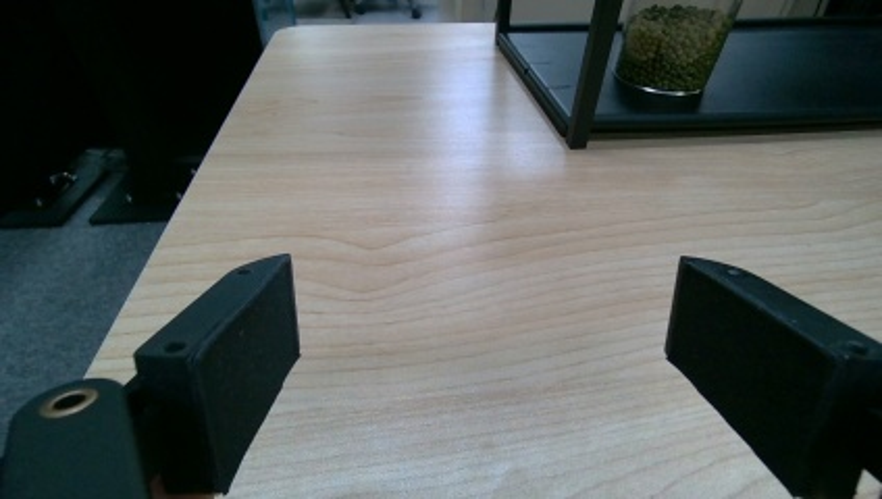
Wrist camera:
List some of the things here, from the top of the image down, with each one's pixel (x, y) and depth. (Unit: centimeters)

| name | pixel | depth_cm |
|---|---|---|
| glass jar | [670, 46] | 28.4 |
| black metal shelf | [770, 75] | 33.2 |

